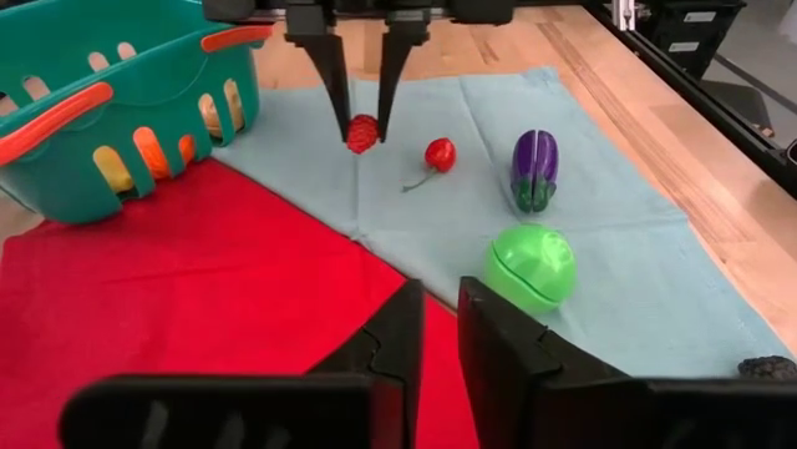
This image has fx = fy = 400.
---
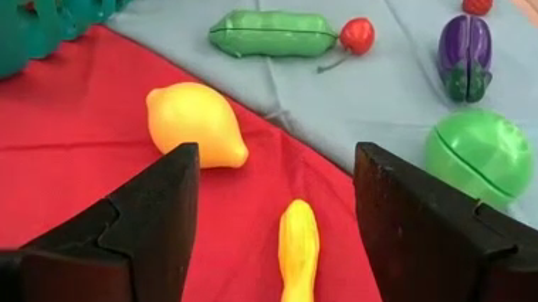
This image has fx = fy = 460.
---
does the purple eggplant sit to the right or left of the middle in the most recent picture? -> right
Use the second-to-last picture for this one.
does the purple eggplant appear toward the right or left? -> right
